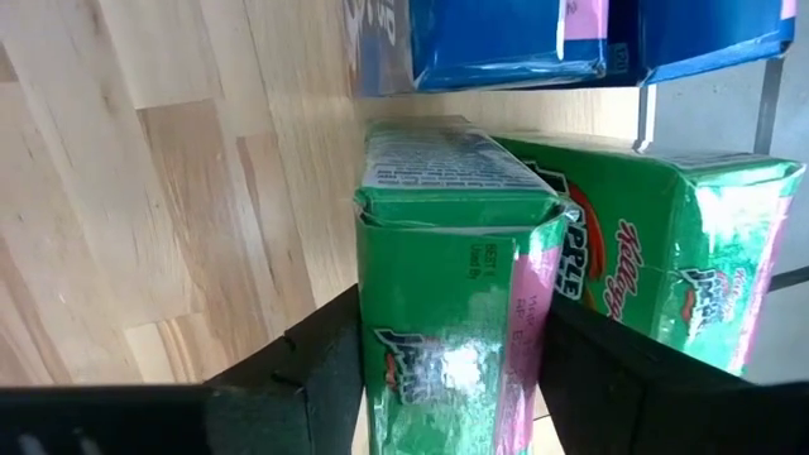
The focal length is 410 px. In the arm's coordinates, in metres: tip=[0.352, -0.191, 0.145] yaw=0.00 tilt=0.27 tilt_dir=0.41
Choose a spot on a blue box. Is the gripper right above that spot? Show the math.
Blue box: pixel (427, 44)
Where the gripper would land: (451, 299)
Gap right in the picture: about -0.011 m
Gap up in the picture: about 0.060 m
Picture right, in the arm's axes = (cos(yaw), sin(yaw)) = (cos(0.00), sin(0.00)) = (1.000, 0.000)
Picture up, in the arm's axes = (-sin(yaw), cos(yaw)) = (0.000, 1.000)
Move = gap right * picture right + gap up * picture up = -0.011 * (1.000, 0.000) + 0.060 * (0.000, 1.000) = (-0.011, 0.060) m
Target = tip + move = (0.352, -0.191) + (-0.011, 0.060) = (0.341, -0.131) m
Distance to move = sqrt((-0.011)^2 + 0.060^2) = 0.061 m
Lined up (within 0.02 m)? 0.061 >= 0.02, so no
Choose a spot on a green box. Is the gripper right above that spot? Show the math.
Green box: pixel (462, 221)
Where the gripper would land: (451, 299)
Gap right in the picture: about -0.008 m (measured parallel to the ground, though from here the point appears right of the landing spot)
Gap up in the picture: about 0.028 m
Picture right, in the arm's axes = (cos(yaw), sin(yaw)) = (cos(0.00), sin(0.00)) = (1.000, 0.000)
Picture up, in the arm's axes = (-sin(yaw), cos(yaw)) = (0.000, 1.000)
Move = gap right * picture right + gap up * picture up = -0.008 * (1.000, 0.000) + 0.028 * (0.000, 1.000) = (-0.008, 0.028) m
Target = tip + move = (0.352, -0.191) + (-0.008, 0.028) = (0.344, -0.163) m
Distance to move = sqrt((-0.008)^2 + 0.028^2) = 0.029 m
Lined up (within 0.02 m)? 0.029 >= 0.02, so no
